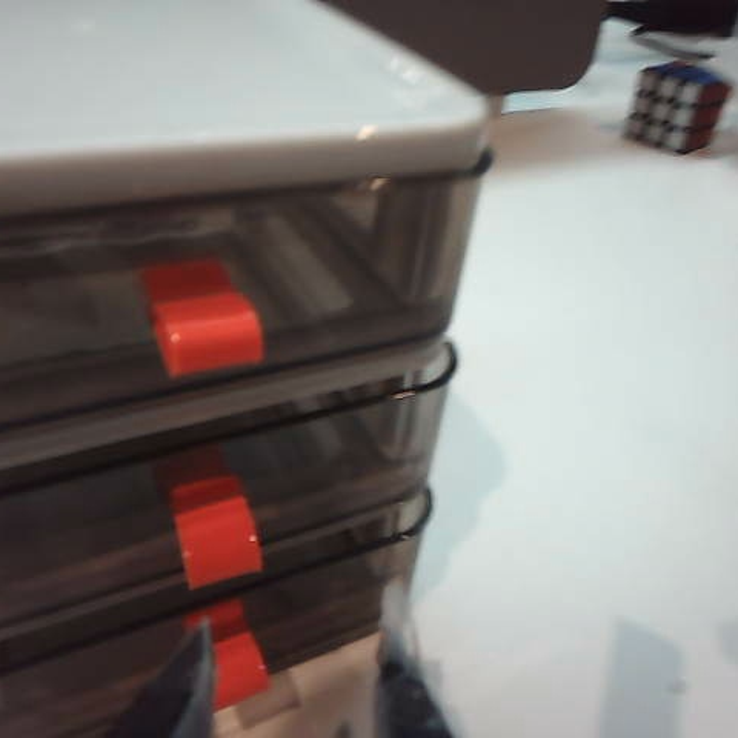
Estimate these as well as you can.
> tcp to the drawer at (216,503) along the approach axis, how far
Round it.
Around 2 inches to go.
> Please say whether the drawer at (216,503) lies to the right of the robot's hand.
no
